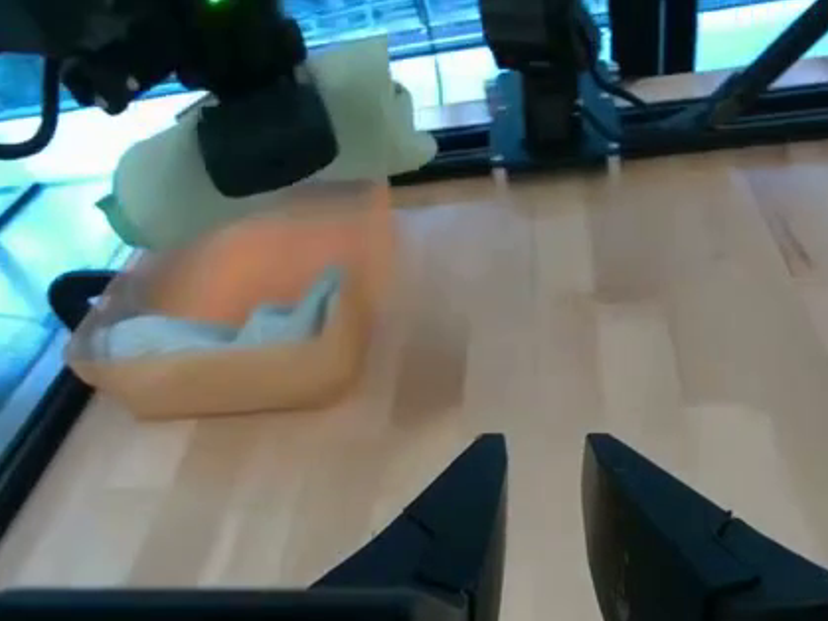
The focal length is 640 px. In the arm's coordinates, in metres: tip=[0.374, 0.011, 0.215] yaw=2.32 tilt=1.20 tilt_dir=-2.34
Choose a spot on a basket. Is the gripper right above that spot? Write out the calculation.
Basket: at (226, 372)
Going straight down, the gripper lands: below the picture
Gap right in the picture ~ -0.206 m
Gap up in the picture ~ 0.234 m
Picture right, in the arm's axes = (cos(yaw), sin(yaw)) = (cos(2.32), sin(2.32)) = (-0.681, 0.732)
Picture up, in the arm's axes = (-sin(yaw), cos(yaw)) = (-0.732, -0.681)
Move = gap right * picture right + gap up * picture up = -0.206 * (-0.681, 0.732) + 0.234 * (-0.732, -0.681) = (-0.031, -0.310) m
New position = tip + move = (0.374, 0.011) + (-0.031, -0.310) = (0.343, -0.299) m
Distance to move = sqrt((-0.031)**2 + (-0.310)**2) = 0.312 m
Lined up (within 0.02 m)? 0.312 >= 0.02, so no
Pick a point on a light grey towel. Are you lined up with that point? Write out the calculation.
Light grey towel: at (236, 329)
Going straight down, the gripper lands: below the picture
Gap right in the picture ~ -0.210 m
Gap up in the picture ~ 0.275 m
Picture right, in the arm's axes = (cos(yaw), sin(yaw)) = (cos(2.32), sin(2.32)) = (-0.681, 0.732)
Picture up, in the arm's axes = (-sin(yaw), cos(yaw)) = (-0.732, -0.681)
Move = gap right * picture right + gap up * picture up = -0.210 * (-0.681, 0.732) + 0.275 * (-0.732, -0.681) = (-0.058, -0.341) m
New position = tip + move = (0.374, 0.011) + (-0.058, -0.341) = (0.316, -0.330) m
Distance to move = sqrt((-0.058)**2 + (-0.341)**2) = 0.346 m
Lined up (within 0.02 m)? 0.346 >= 0.02, so no
